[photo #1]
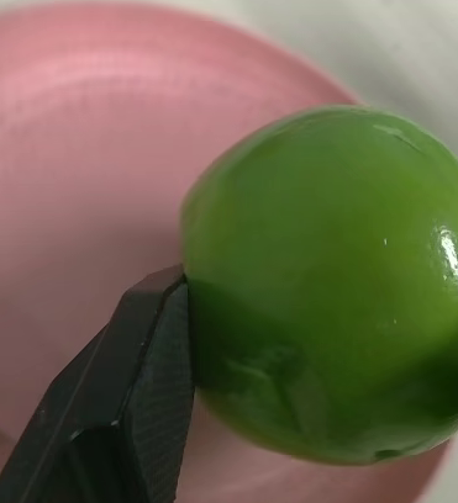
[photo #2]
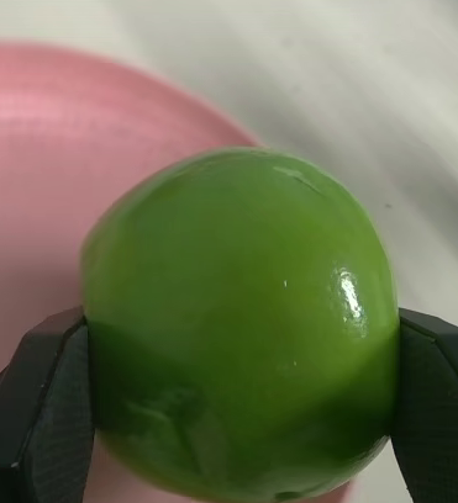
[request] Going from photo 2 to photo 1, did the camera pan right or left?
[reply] left
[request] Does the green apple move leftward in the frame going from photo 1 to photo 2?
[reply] yes
